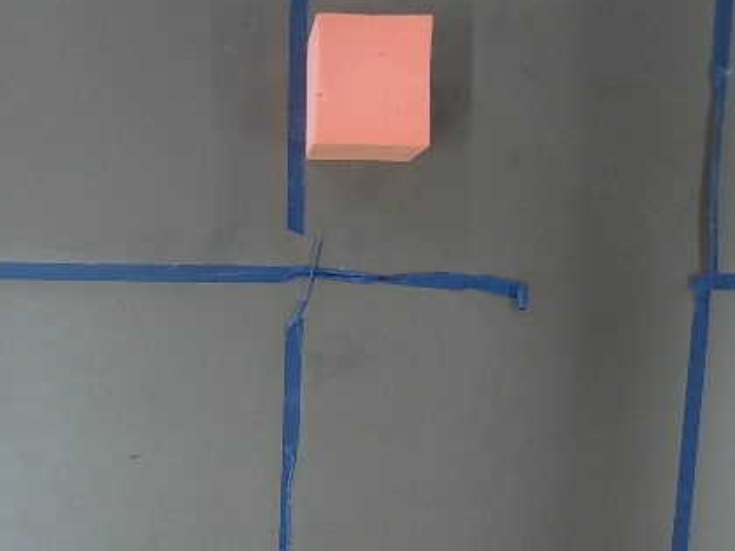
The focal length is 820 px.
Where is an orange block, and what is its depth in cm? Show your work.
Position in the image: (369, 58)
Endpoints: (307, 86), (428, 89)
Size in pixels = sqrt((428 - 307)^2 + (89 - 86)^2) = 121 px
True size: about 6.0 cm
Depth = focal length * true size / size in pixels = 820 * 6.0 / 121 = 40.7 cm
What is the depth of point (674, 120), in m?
0.46
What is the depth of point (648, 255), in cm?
46.8
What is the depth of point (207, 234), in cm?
46.7
